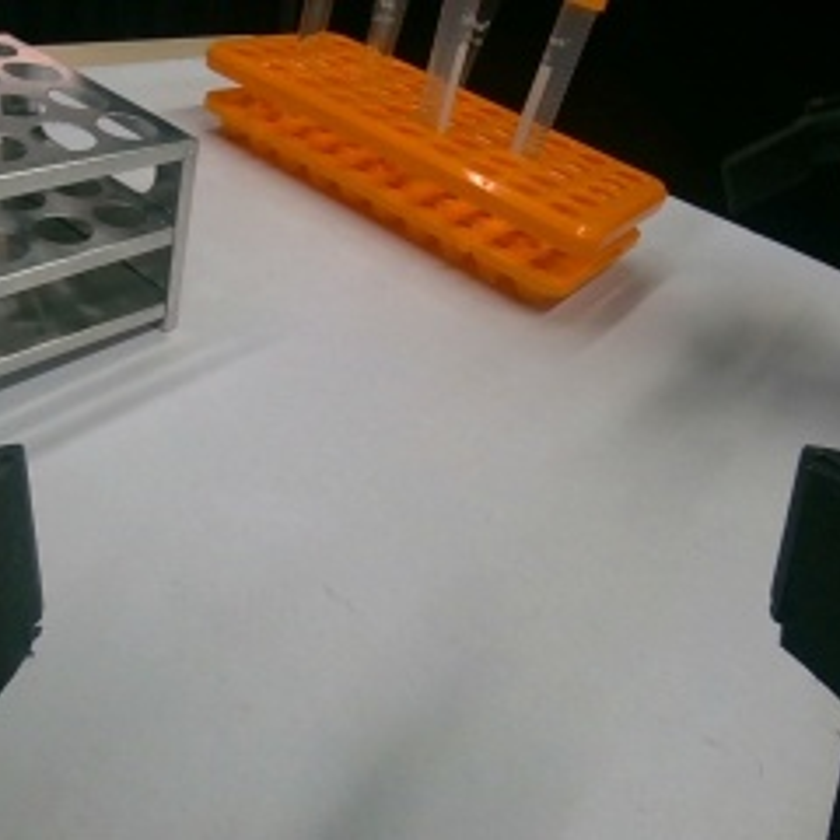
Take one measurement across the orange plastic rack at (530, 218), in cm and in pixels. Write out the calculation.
Actual size: about 24.4 cm
Edge pixels: (212, 66), (622, 254)
Size in pixels = sqrt((622 - 212)^2 + (254 - 66)^2) = 451 px
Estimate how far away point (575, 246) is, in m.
0.337
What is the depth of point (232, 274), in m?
0.328
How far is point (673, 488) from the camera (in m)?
0.287
